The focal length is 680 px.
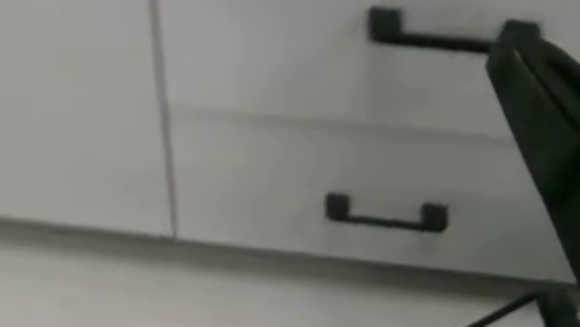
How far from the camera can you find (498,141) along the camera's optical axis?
0.52m

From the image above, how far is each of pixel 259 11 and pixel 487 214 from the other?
0.29 meters

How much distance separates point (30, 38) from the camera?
448mm

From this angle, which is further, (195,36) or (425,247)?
(425,247)

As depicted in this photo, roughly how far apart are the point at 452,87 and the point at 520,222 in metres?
0.18

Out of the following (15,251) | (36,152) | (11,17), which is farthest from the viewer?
(15,251)

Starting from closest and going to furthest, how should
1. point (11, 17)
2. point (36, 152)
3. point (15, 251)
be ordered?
point (11, 17)
point (36, 152)
point (15, 251)

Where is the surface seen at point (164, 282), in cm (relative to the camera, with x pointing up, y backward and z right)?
(-13.3, -76.6, -14.4)

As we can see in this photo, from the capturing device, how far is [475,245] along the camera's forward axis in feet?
2.13

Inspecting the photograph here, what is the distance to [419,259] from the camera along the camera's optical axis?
685mm

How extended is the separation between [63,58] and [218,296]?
379 mm

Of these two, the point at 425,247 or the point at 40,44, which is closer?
the point at 40,44

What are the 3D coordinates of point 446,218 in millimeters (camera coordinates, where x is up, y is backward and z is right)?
(-45, -609, 130)

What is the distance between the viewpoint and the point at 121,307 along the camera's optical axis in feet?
2.46

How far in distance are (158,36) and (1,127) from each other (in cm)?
19.5

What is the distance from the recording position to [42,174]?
1.969 ft

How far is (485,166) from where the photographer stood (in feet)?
1.79

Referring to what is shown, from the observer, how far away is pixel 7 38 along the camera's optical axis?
450 millimetres

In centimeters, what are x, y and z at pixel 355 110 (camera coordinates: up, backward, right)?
(3.9, -50.1, 4.5)

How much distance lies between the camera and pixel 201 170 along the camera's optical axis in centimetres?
58.0

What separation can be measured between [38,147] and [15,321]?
267 millimetres

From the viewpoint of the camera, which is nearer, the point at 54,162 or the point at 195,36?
the point at 195,36

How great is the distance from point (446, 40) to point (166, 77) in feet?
0.63
